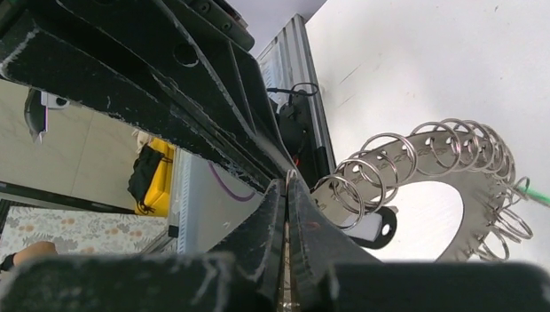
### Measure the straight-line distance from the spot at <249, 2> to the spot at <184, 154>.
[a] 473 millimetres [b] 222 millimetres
[a] 473 millimetres

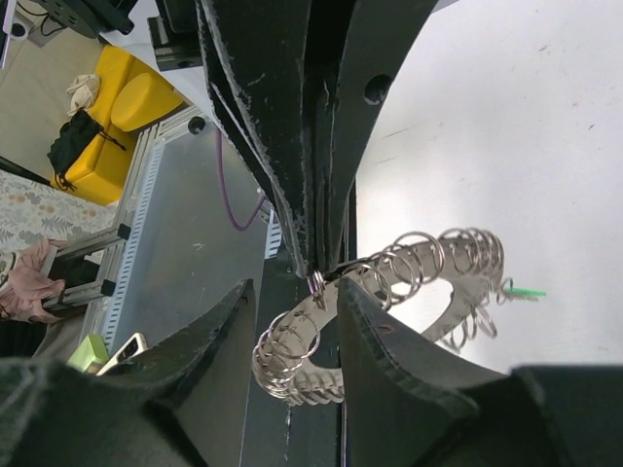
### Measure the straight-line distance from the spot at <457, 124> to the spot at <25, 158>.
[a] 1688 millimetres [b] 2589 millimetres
[b] 2589 millimetres

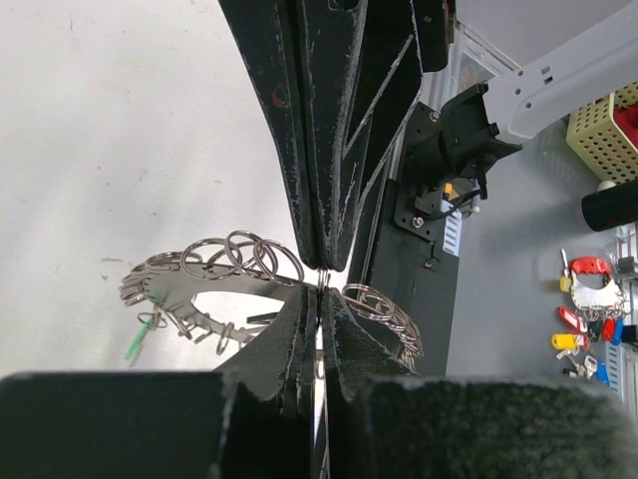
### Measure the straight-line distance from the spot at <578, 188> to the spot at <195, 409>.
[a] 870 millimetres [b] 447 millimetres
[a] 870 millimetres

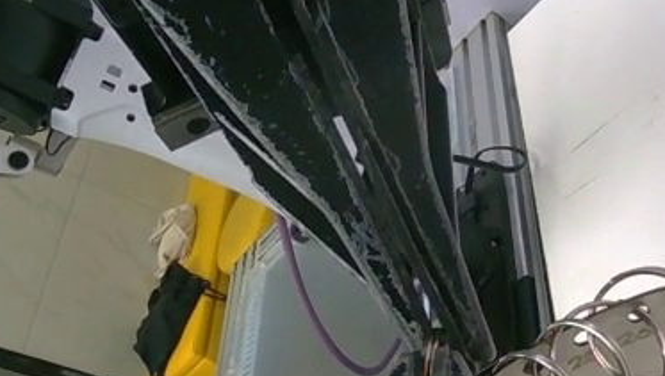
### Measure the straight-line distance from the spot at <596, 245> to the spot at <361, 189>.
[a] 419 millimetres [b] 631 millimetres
[a] 419 millimetres

